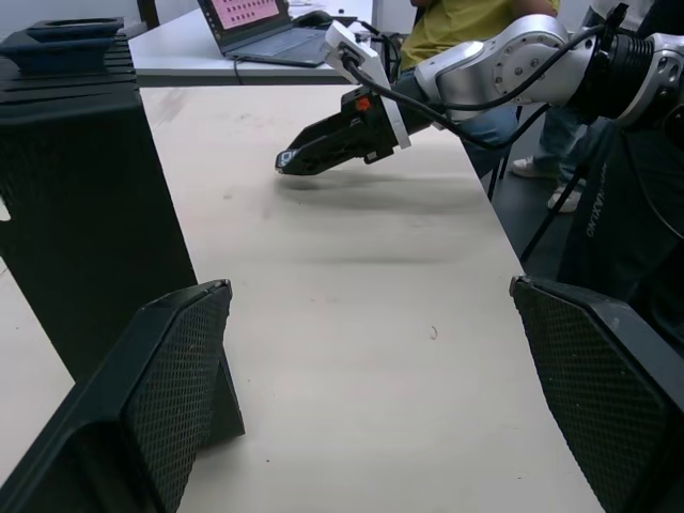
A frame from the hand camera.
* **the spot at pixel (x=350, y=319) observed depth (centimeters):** 27.5
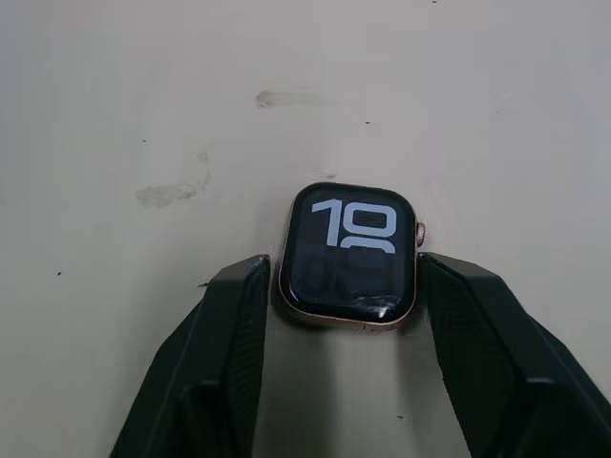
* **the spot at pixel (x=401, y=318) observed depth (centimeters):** 8.7
